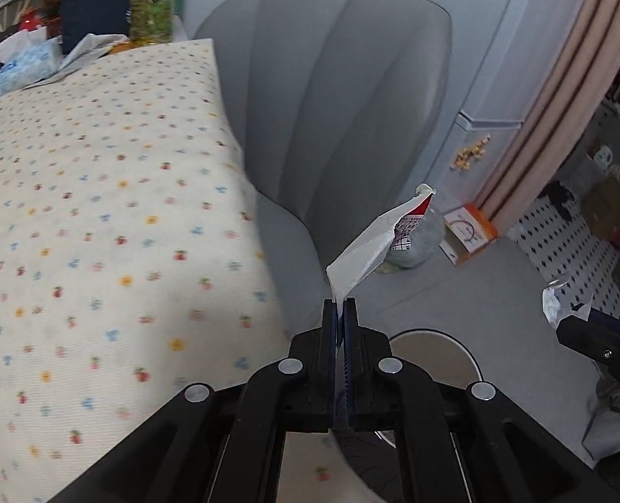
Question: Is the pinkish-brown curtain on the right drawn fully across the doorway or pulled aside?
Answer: Pulled aside

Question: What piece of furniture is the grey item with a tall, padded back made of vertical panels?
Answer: A chair

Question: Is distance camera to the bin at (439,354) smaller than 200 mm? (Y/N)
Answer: N

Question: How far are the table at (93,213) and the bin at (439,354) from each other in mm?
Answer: 602

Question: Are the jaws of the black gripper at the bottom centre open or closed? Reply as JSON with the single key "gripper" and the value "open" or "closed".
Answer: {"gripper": "closed"}

